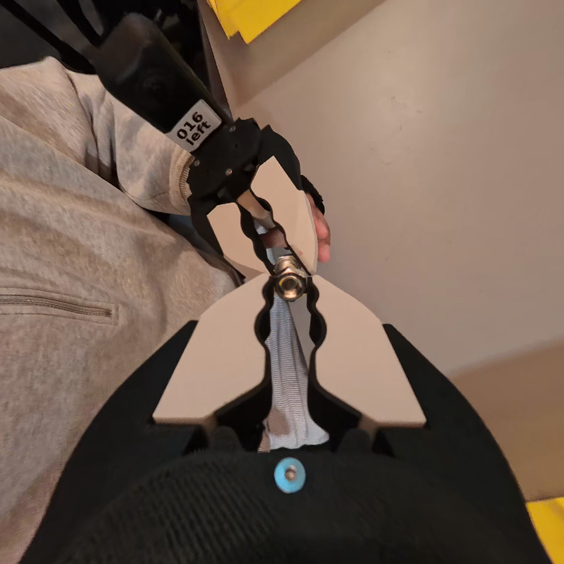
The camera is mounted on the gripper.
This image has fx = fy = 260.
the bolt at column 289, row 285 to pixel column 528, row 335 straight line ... 29.3 centimeters
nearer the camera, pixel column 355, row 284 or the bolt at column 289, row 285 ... the bolt at column 289, row 285
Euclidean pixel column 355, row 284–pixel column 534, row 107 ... 26.6 centimeters
